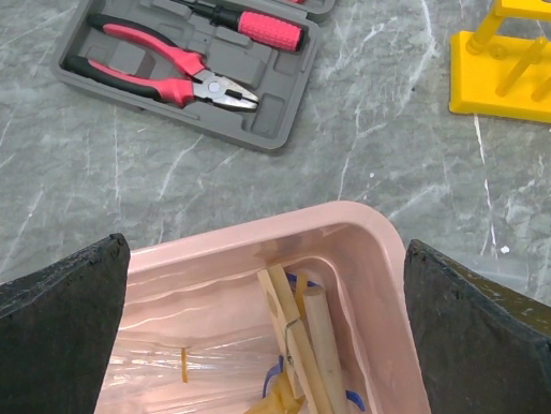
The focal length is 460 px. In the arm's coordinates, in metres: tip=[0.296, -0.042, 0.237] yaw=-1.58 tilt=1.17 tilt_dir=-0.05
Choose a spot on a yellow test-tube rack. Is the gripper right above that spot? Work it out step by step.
Yellow test-tube rack: at (540, 80)
Spot straight below the gripper: (253, 293)
Offset right in the image ≈ 0.244 m
Offset up in the image ≈ 0.181 m
Image right, in the arm's axes = (cos(yaw), sin(yaw)) = (cos(-1.58), sin(-1.58)) = (-0.009, -1.000)
Image up, in the arm's axes = (-sin(yaw), cos(yaw)) = (1.000, -0.009)
Move = offset right × image right + offset up × image up = 0.244 × (-0.009, -1.000) + 0.181 × (1.000, -0.009) = (0.179, -0.246) m
Target = tip + move = (0.296, -0.042) + (0.179, -0.246) = (0.475, -0.288) m
Length of the move = √(0.179² + (-0.246)²) = 0.304 m
Lined up (within 0.02 m)? 0.304 ≥ 0.02, so no
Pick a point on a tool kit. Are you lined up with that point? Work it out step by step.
Tool kit: at (190, 41)
Spot straight below the gripper: (253, 293)
Offset right in the image ≈ -0.060 m
Offset up in the image ≈ 0.207 m
Image right, in the arm's axes = (cos(yaw), sin(yaw)) = (cos(-1.58), sin(-1.58)) = (-0.009, -1.000)
Image up, in the arm's axes = (-sin(yaw), cos(yaw)) = (1.000, -0.009)
Move = offset right × image right + offset up × image up = -0.060 × (-0.009, -1.000) + 0.207 × (1.000, -0.009) = (0.208, 0.058) m
Target = tip + move = (0.296, -0.042) + (0.208, 0.058) = (0.504, 0.016) m
Length of the move = √(0.208² + 0.058²) = 0.216 m
Lined up (within 0.02 m)? 0.216 ≥ 0.02, so no
